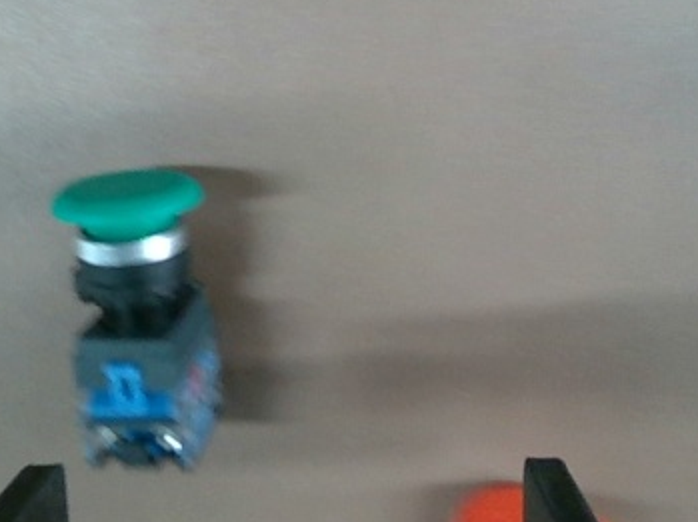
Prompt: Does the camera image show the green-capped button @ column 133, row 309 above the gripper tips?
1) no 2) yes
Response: 2) yes

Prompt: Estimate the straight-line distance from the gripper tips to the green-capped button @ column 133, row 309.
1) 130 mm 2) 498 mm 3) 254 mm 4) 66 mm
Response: 4) 66 mm

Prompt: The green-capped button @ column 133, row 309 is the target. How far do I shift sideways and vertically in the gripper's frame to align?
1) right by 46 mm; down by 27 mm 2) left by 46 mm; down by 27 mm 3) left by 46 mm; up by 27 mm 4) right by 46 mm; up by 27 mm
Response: 3) left by 46 mm; up by 27 mm

